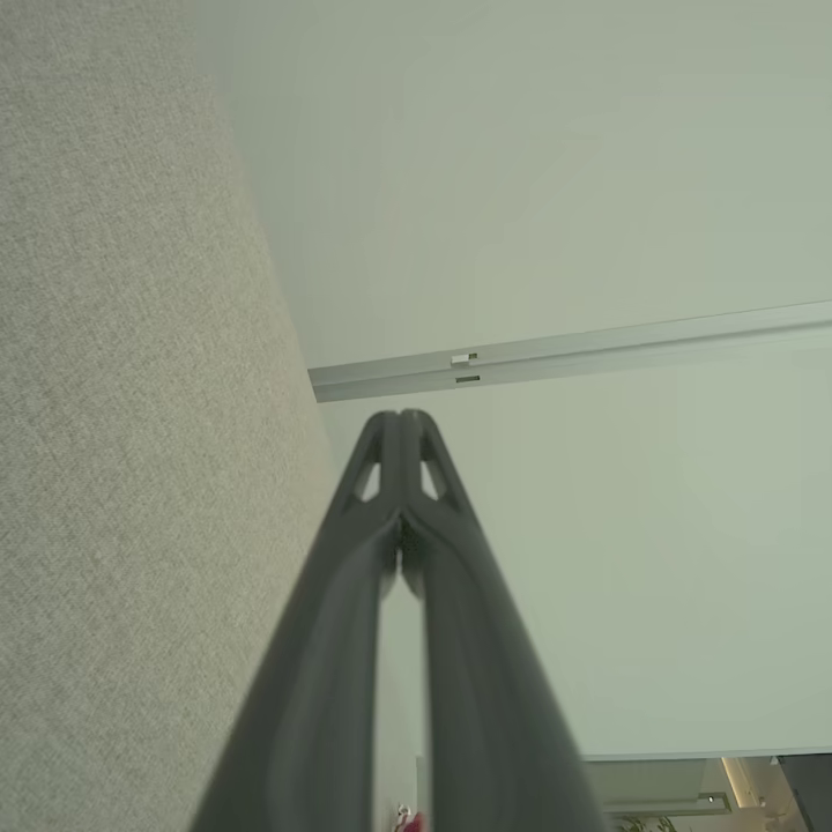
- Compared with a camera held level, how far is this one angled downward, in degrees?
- 10 deg.
